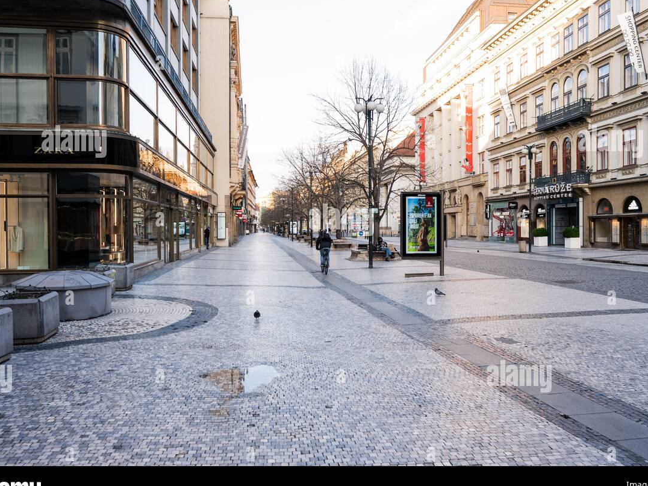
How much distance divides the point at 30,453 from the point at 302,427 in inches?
82.1

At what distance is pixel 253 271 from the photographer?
835 inches

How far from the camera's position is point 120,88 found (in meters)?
16.1

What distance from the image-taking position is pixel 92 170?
620 inches

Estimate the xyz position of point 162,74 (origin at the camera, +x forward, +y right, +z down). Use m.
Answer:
(22.21, -6.47, -6.76)

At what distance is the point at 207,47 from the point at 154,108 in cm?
2397

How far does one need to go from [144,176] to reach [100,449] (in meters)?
14.8

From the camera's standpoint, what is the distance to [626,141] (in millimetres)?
35186

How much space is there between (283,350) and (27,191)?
11.6 metres

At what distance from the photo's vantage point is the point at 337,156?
35.0 metres

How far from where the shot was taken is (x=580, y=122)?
40.7 m

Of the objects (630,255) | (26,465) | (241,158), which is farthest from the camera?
(241,158)

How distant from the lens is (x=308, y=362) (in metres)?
7.01

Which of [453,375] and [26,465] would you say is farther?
[453,375]

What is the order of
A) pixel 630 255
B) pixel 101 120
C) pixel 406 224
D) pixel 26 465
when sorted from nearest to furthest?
pixel 26 465
pixel 101 120
pixel 406 224
pixel 630 255

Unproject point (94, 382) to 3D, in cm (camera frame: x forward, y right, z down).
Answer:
(608, -252, 154)

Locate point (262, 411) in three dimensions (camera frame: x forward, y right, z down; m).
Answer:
(5.09, -0.57, 1.57)

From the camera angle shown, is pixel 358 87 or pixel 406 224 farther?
pixel 358 87

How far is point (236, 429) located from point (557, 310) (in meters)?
8.67

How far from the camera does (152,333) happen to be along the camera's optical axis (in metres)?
8.74

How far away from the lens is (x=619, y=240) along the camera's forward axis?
3578 cm

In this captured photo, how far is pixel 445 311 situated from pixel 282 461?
7796 mm
